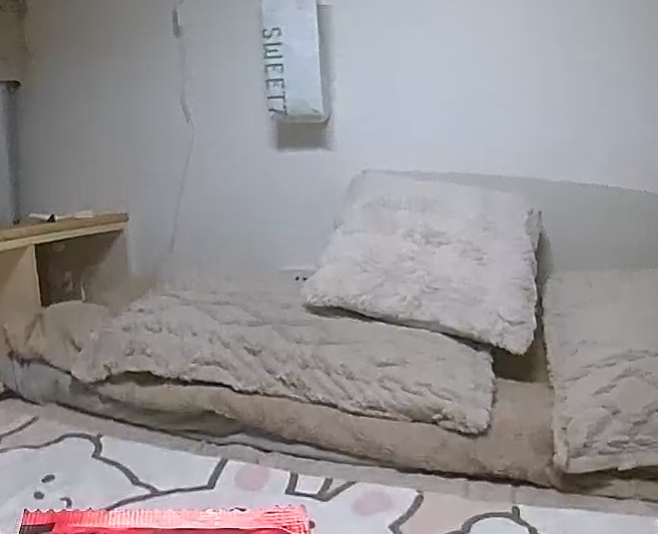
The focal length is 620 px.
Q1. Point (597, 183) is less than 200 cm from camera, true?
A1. Yes

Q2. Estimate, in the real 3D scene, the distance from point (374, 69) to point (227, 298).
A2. 57.5 cm

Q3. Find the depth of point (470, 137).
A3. 122.0 cm

